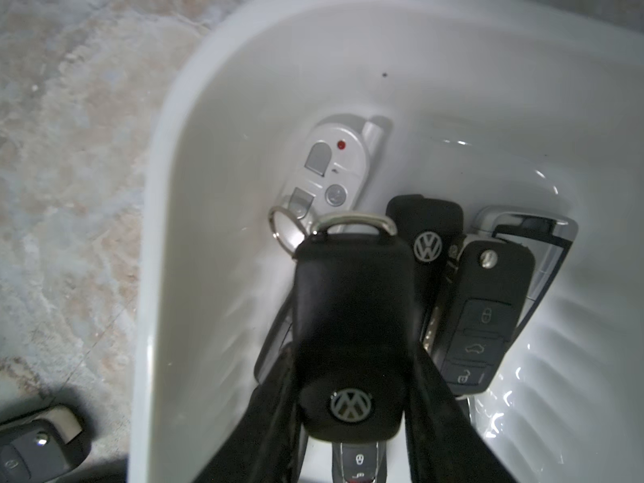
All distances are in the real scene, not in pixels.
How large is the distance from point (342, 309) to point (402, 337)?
1.9cm

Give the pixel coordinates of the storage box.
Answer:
(153, 251)

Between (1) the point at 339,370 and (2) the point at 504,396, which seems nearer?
(1) the point at 339,370

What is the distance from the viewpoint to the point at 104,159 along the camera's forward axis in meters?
0.138

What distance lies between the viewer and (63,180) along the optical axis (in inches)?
5.51

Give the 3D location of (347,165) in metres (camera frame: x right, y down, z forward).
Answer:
(0.012, -0.033, 0.125)

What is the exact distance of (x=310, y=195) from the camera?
13.0 centimetres

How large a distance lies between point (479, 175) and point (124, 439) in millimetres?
219

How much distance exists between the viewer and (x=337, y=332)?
7.7 centimetres

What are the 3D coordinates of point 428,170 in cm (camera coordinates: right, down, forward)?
(5.0, -3.1, 12.4)

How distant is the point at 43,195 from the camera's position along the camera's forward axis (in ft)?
0.464

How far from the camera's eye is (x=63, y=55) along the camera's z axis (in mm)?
133

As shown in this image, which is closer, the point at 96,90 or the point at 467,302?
the point at 467,302

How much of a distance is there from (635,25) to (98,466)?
1.043 feet

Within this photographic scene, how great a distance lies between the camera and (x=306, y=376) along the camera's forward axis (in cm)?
7.9

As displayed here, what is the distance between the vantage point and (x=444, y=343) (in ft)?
0.334

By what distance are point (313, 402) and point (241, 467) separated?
0.026 meters

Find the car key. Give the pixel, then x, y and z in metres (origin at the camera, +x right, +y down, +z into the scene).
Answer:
(350,317), at (0.009, 0.020, 0.076)

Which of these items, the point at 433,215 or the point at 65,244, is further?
the point at 65,244
